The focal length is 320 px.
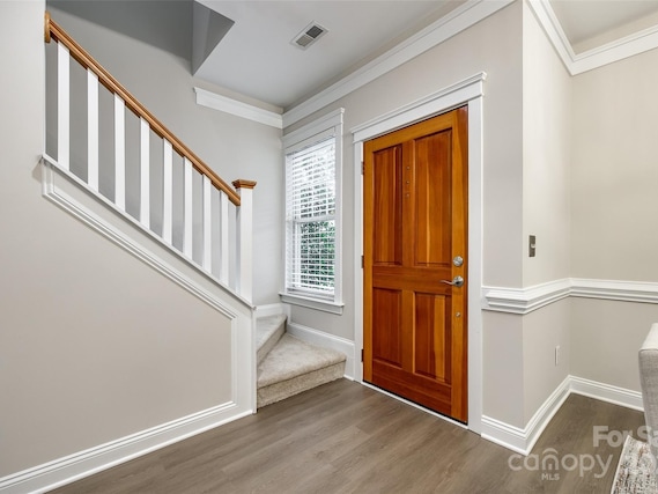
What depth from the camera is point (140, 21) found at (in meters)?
3.04

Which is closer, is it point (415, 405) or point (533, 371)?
point (533, 371)

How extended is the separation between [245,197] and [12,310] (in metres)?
1.38

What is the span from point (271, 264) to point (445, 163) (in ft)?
7.82

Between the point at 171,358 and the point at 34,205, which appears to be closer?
the point at 34,205

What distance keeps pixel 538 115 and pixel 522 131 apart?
13.8 inches

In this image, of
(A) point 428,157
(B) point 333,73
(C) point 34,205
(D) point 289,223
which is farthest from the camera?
(D) point 289,223

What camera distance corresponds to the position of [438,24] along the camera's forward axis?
2.27 m

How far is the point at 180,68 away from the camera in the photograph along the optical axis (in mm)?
3252

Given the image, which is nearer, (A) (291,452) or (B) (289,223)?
(A) (291,452)

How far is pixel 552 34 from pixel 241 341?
320 centimetres

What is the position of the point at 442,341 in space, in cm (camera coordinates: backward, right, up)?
(-227, 83, -69)

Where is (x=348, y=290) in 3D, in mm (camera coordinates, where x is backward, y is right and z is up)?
(-3033, 195, -423)

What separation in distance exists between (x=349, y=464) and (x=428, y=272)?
134cm

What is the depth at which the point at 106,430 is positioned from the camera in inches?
72.6

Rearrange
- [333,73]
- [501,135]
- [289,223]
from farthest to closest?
[289,223], [333,73], [501,135]

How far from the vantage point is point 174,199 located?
327 centimetres

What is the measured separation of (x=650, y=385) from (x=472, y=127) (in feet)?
5.52

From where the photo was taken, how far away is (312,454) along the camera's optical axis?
190cm

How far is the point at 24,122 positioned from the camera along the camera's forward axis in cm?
165

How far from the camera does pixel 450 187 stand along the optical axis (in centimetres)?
222

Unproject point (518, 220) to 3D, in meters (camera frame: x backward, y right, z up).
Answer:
(-1.89, 1.17, 0.16)

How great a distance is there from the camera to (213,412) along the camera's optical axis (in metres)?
2.23
